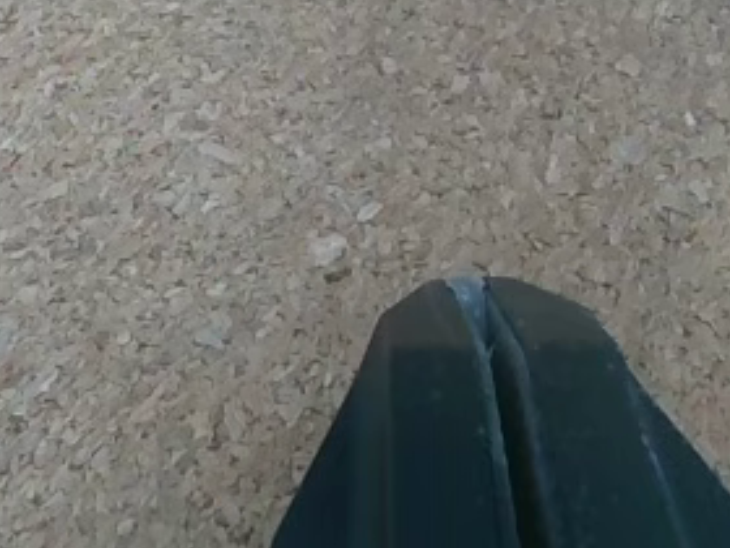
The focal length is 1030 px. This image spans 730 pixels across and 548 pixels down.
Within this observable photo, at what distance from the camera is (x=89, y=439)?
9.9cm

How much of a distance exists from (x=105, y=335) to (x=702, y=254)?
6.4 centimetres

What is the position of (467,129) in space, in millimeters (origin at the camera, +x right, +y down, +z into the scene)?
(12, -17, 123)

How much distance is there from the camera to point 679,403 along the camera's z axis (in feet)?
0.330

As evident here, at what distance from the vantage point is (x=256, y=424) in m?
0.100

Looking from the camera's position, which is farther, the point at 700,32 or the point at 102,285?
the point at 700,32

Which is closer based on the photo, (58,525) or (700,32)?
(58,525)

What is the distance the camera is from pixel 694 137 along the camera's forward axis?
0.400 feet

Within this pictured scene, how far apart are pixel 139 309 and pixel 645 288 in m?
0.053

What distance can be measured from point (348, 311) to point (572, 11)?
0.057 meters

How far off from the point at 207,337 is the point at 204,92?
36mm

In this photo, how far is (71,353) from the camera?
105 mm

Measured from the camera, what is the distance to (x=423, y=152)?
4.75 inches

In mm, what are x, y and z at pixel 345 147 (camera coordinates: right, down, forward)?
(-2, -15, 121)

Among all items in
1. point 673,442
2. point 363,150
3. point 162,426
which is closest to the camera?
point 673,442

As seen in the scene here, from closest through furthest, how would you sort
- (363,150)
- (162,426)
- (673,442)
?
(673,442) → (162,426) → (363,150)

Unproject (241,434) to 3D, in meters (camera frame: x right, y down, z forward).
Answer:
(-0.012, 0.015, 0.099)

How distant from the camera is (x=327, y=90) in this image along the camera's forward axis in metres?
0.127

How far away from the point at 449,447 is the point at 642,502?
14 millimetres

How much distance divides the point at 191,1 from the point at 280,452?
0.226ft

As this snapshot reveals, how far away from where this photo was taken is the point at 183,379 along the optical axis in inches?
4.05

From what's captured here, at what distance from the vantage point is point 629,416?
0.076 m

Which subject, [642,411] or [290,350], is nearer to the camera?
[642,411]
